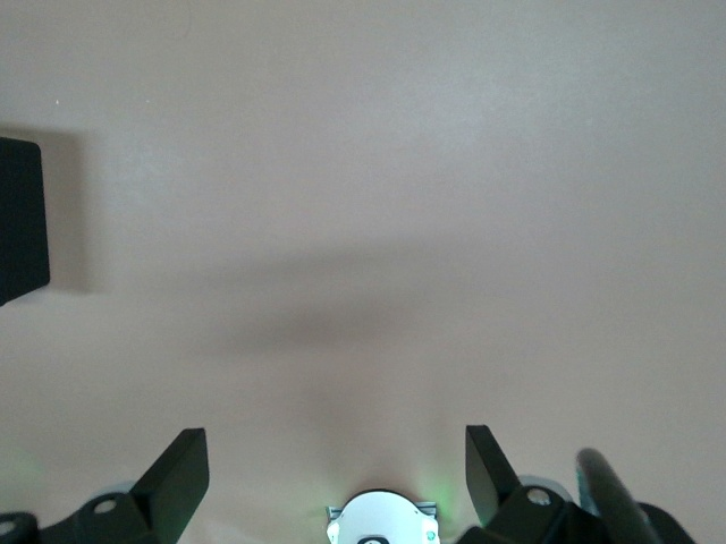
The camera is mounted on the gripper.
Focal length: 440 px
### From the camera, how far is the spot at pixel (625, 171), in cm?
58.2 centimeters

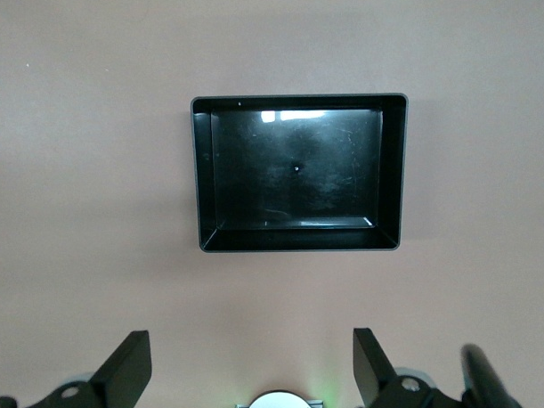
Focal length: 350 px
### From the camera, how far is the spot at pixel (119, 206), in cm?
65.2 centimeters

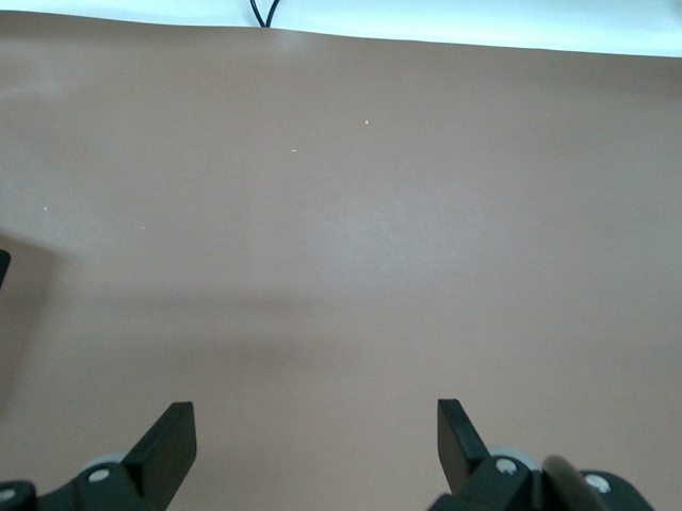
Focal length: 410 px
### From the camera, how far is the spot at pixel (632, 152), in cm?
61.1 centimeters

